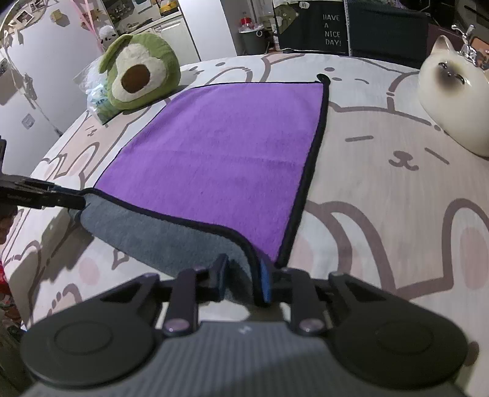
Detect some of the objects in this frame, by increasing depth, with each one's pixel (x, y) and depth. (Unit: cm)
1. avocado plush toy: [142, 69], 37.4 cm
2. clear plastic bag: [93, 83], 40.8 cm
3. white cabinet: [206, 20], 155.3 cm
4. black trash can: [255, 41], 170.1 cm
5. white cabinet: [175, 31], 174.4 cm

